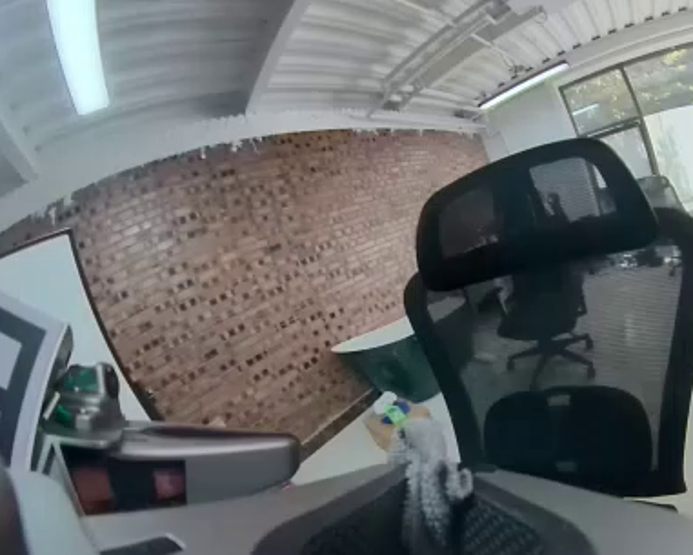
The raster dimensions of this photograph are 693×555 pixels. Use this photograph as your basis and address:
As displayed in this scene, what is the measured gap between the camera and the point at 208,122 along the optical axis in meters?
2.007

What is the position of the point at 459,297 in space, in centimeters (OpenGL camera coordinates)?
(18.8, -3.0, -43.5)

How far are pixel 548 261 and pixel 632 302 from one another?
0.138m

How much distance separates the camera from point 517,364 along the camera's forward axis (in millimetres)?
376

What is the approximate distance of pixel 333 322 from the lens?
2197mm

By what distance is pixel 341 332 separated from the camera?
221.0 cm

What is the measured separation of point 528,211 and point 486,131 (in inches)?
168.07

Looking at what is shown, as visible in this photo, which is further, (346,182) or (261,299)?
(346,182)

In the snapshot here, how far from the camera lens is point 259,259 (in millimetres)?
2040

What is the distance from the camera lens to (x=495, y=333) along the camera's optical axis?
15.67 inches

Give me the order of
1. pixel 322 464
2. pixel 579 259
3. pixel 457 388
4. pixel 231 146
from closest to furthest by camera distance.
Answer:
pixel 579 259
pixel 457 388
pixel 322 464
pixel 231 146

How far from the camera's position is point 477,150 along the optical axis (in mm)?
3569

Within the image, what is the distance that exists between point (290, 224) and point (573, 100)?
12.450 feet

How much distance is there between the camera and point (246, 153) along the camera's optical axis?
211.4 cm

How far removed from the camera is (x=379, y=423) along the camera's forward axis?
1523mm

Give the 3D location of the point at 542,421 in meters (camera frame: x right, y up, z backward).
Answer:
(0.330, -0.246, -0.346)

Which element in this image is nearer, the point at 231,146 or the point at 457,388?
the point at 457,388

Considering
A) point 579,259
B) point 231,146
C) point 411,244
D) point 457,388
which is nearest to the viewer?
point 579,259

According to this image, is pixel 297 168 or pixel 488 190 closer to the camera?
pixel 488 190

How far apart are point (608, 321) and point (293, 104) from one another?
2.759 m

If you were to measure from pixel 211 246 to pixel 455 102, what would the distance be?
9.934 feet

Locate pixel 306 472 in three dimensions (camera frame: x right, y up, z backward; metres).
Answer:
(-0.362, -1.345, -1.701)

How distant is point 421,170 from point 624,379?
10.015 feet
